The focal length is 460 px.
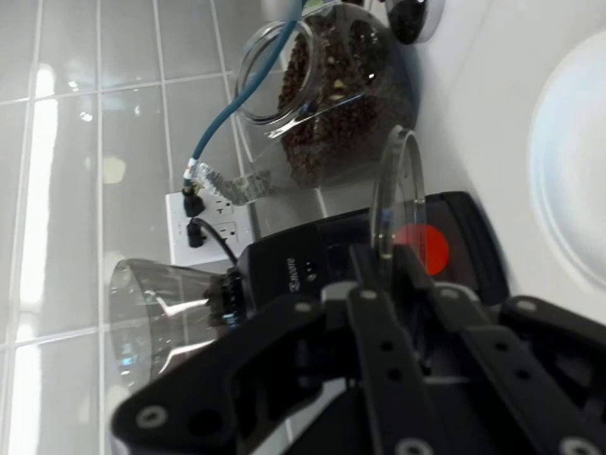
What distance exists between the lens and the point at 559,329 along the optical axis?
111 millimetres

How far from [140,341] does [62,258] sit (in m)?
0.302

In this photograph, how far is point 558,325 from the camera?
0.112 metres

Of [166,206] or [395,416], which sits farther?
[166,206]

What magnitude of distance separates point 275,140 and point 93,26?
0.546 m

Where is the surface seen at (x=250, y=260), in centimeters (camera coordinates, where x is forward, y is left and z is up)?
(41.0, 4.6, -2.9)

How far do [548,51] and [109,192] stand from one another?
1.891 feet

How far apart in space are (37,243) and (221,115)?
0.336m

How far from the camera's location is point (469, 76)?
404mm

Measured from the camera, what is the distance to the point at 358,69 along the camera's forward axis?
1.644 ft

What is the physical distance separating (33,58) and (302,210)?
562 millimetres

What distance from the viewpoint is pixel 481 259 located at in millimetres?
396

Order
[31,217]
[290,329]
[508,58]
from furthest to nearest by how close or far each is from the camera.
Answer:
[31,217] → [508,58] → [290,329]

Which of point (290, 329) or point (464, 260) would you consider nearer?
point (290, 329)

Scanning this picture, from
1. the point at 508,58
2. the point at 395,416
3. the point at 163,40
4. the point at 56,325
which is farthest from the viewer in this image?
the point at 163,40

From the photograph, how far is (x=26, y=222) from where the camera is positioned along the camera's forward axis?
0.639 metres

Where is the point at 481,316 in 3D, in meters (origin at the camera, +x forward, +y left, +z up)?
(0.118, -0.045, -0.022)

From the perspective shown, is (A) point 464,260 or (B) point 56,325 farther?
(B) point 56,325

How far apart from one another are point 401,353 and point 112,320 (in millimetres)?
352

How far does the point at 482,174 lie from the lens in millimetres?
411

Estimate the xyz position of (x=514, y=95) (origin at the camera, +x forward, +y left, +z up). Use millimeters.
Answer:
(346, -156, 98)

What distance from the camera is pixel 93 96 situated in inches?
30.01

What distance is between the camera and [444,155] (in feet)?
1.572
